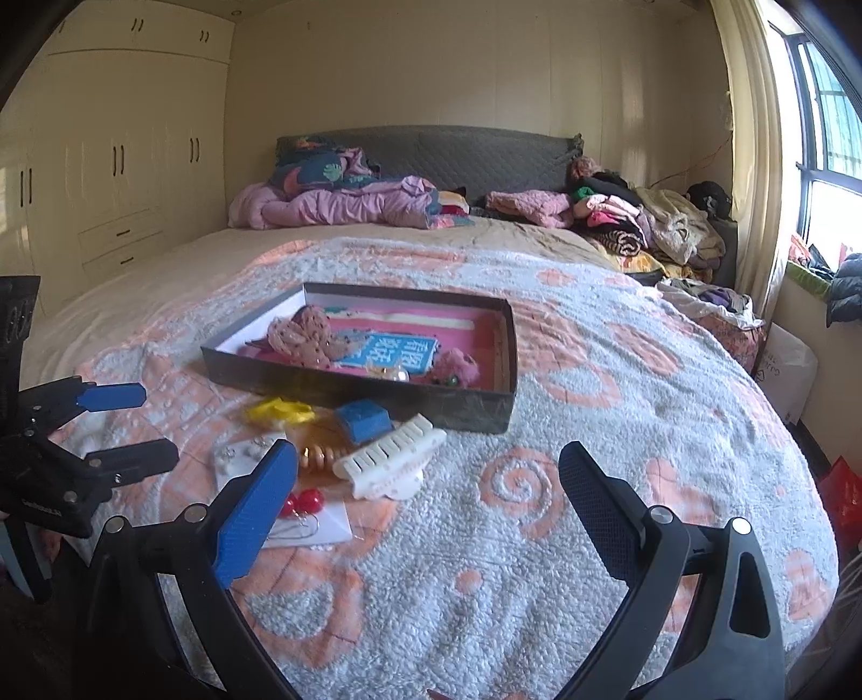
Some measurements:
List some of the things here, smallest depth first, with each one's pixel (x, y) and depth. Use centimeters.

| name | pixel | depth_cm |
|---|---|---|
| red cherry earring | [300, 510] | 17.7 |
| white plastic hair clip | [391, 466] | 19.7 |
| blue box | [362, 420] | 21.9 |
| yellow hair clip | [276, 411] | 23.2 |
| pink fluffy hair tie | [452, 368] | 28.7 |
| purple blanket | [411, 201] | 127.9 |

